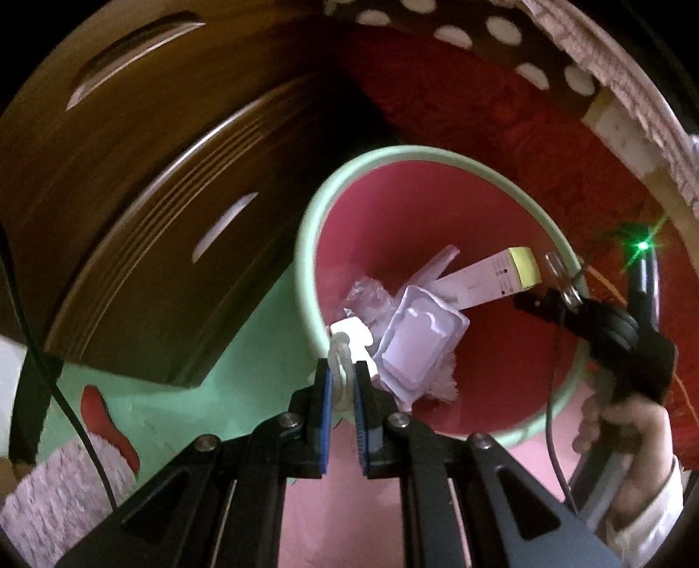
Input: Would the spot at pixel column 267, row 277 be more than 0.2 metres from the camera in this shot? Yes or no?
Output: yes
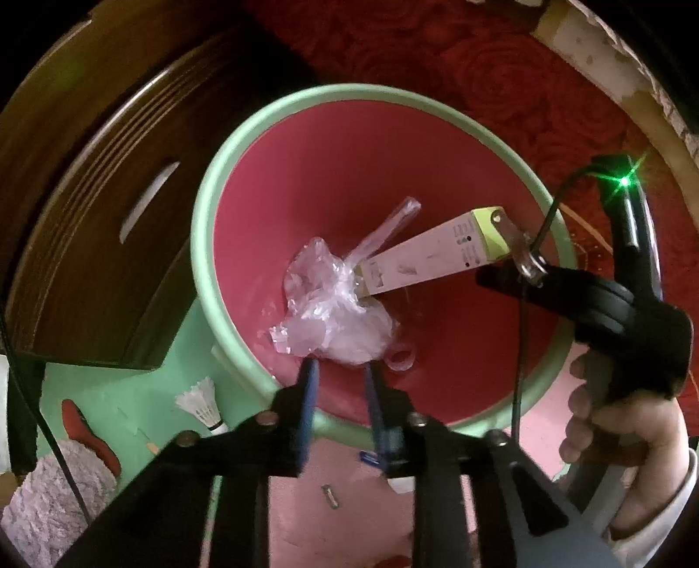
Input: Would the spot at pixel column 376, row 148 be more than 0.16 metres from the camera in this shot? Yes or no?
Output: yes
